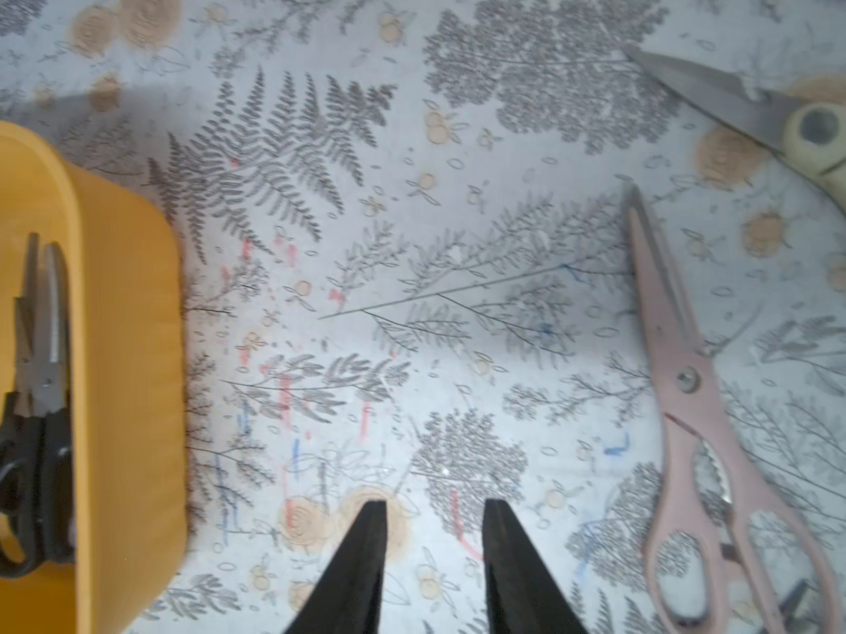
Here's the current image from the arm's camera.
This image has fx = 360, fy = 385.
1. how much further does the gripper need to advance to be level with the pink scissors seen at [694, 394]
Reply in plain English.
The approach depth from the fingertips to the pink scissors seen at [694, 394] is about 70 mm.
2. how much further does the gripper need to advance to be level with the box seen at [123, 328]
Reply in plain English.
The approach depth from the fingertips to the box seen at [123, 328] is about 80 mm.
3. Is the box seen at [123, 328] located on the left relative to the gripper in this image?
Yes
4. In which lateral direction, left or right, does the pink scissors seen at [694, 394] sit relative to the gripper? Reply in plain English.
The pink scissors seen at [694, 394] lies to the gripper's right.
